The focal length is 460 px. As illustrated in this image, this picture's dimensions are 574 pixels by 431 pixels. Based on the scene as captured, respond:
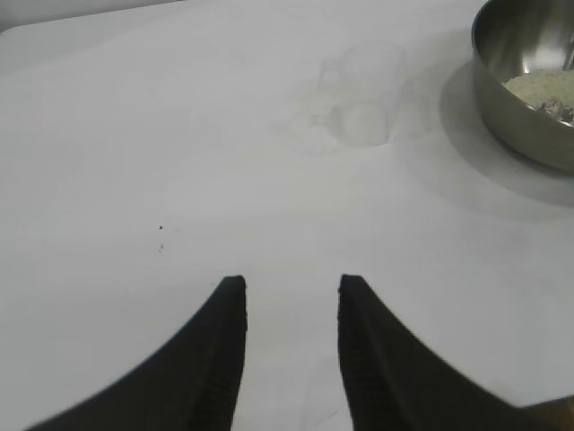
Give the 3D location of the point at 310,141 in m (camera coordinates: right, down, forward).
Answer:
(0.019, -0.065, 0.482)

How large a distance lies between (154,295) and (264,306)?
9.3 centimetres

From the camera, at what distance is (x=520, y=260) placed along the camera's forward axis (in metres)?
0.395

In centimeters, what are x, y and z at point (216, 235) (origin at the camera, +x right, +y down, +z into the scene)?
(-6.9, 2.9, 42.2)

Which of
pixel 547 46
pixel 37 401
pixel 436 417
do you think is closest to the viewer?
pixel 436 417

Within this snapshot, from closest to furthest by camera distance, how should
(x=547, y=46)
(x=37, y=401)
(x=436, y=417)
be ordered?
(x=436, y=417), (x=37, y=401), (x=547, y=46)

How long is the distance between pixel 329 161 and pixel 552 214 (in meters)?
0.209

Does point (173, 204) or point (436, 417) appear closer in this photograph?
point (436, 417)

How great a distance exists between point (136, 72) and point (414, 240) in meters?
0.376

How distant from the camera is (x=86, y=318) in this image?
382 millimetres

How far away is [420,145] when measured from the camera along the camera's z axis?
47.3 cm

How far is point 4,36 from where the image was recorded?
598 mm

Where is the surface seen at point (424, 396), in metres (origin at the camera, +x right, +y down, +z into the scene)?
(0.020, 0.029, 0.070)

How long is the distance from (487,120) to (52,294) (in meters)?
0.423

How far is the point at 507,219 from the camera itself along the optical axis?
1.371 feet

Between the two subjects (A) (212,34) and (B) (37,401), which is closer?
(B) (37,401)

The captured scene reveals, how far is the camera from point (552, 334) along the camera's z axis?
14.11 inches

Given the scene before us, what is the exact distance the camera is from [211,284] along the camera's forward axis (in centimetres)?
39.5

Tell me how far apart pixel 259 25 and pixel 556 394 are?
50.4cm

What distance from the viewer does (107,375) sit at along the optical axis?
1.165 ft

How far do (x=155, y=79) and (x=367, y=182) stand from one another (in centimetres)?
28.0

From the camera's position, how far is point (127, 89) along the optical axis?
1.756ft

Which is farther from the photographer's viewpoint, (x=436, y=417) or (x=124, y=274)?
(x=124, y=274)
